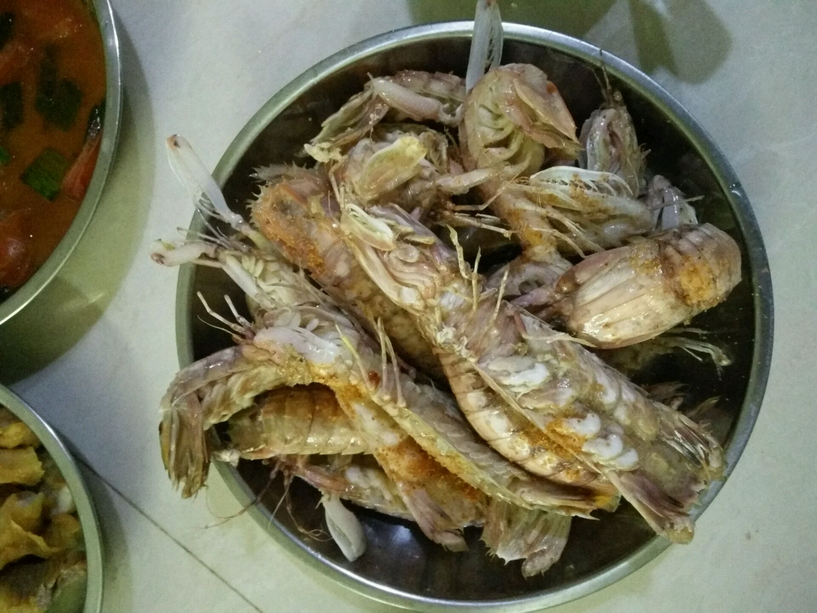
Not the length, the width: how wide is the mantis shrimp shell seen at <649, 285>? roughly 29 mm
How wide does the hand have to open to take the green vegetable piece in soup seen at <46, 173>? 14 mm or so.
